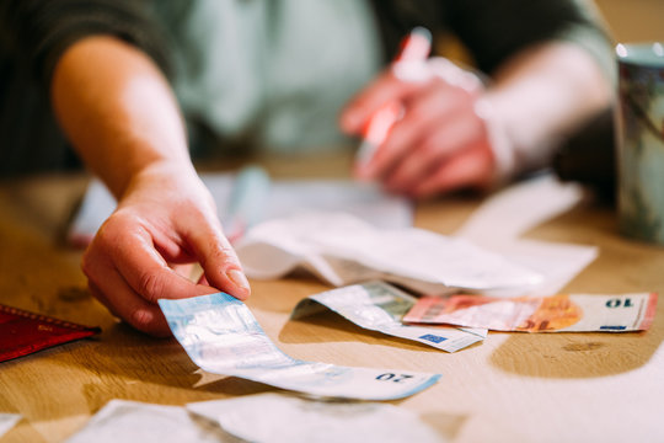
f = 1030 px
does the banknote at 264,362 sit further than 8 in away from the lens Yes.
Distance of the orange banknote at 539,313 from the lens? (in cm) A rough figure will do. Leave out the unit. 52
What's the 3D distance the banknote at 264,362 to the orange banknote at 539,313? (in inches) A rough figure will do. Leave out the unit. 6
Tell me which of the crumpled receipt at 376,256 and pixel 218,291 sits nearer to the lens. pixel 218,291
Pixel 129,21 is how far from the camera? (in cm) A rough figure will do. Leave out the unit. 72
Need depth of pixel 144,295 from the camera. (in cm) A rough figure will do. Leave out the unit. 49
